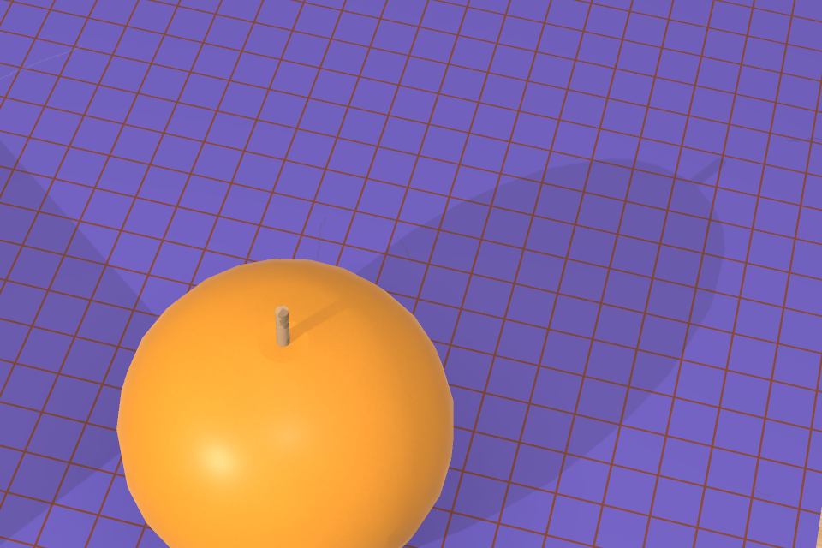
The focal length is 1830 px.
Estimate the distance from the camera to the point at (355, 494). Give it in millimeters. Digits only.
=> 339
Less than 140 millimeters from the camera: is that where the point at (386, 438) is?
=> no
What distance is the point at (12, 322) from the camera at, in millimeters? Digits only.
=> 416
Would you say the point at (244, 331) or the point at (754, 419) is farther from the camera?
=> point at (754, 419)
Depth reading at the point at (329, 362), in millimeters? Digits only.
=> 341
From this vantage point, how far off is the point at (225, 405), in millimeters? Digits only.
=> 337
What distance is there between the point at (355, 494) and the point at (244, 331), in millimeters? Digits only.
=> 37
